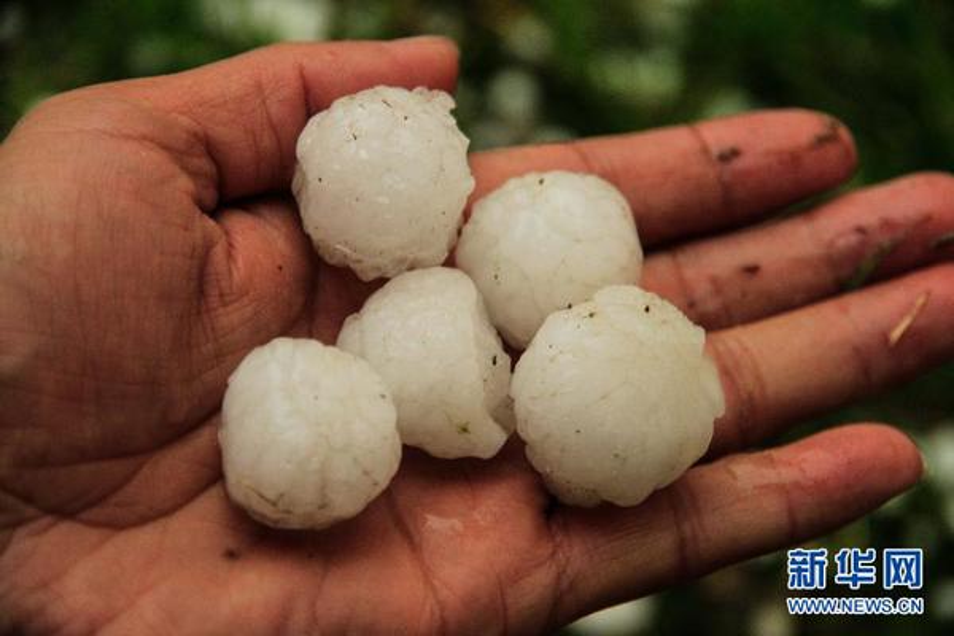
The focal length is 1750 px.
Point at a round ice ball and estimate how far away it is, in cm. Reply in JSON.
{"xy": [616, 398], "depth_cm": 29.3}
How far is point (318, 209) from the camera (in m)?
0.31
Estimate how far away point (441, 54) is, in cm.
33.8
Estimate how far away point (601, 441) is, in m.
0.29
